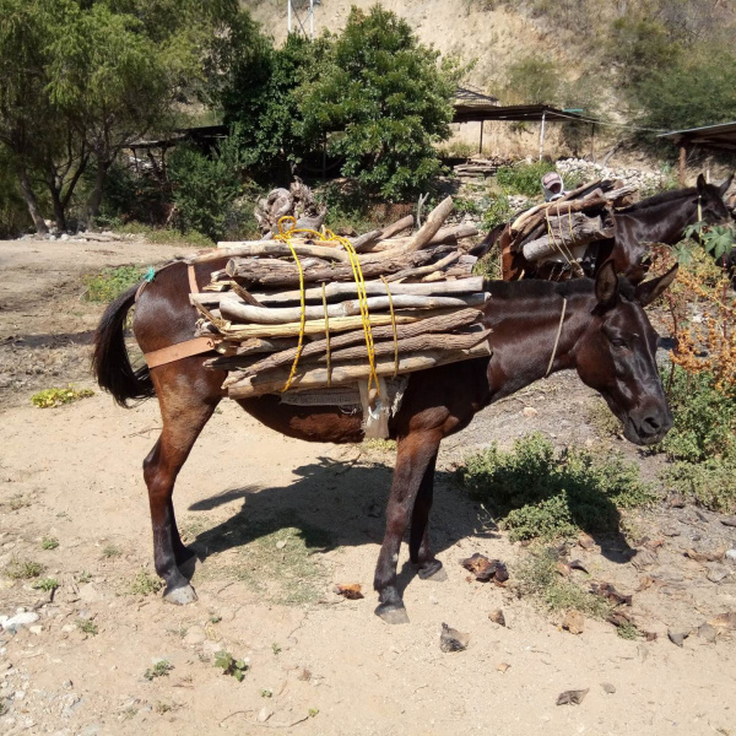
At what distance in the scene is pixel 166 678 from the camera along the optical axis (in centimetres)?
333

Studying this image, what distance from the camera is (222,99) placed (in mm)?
23859

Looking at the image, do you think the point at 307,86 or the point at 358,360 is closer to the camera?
the point at 358,360

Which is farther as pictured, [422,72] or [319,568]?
[422,72]

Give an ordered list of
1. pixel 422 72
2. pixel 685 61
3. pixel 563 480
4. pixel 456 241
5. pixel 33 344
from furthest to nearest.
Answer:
pixel 685 61
pixel 422 72
pixel 33 344
pixel 563 480
pixel 456 241

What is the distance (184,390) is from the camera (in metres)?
3.94

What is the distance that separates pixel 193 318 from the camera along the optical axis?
12.7 feet

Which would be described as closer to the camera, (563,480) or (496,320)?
(496,320)

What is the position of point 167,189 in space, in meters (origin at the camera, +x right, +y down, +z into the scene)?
(-7.10, -6.32, 24.97)

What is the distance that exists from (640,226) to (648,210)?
0.25 meters

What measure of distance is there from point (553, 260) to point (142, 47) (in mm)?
18630

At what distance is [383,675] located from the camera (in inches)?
135

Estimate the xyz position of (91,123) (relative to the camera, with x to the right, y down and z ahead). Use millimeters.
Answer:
(-8664, -7665, 22078)

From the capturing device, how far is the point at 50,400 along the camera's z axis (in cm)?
679

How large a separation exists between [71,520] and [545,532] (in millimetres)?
3192

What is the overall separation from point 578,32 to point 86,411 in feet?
108

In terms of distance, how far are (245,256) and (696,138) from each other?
28.0 ft

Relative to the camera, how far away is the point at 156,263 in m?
15.1

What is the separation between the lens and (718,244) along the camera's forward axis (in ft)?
19.7

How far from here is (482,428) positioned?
6305mm

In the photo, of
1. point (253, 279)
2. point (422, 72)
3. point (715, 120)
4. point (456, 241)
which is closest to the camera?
point (253, 279)

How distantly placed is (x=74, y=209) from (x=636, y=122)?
21.3 m

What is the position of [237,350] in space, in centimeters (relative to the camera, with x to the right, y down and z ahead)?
(-65, -9, 348)
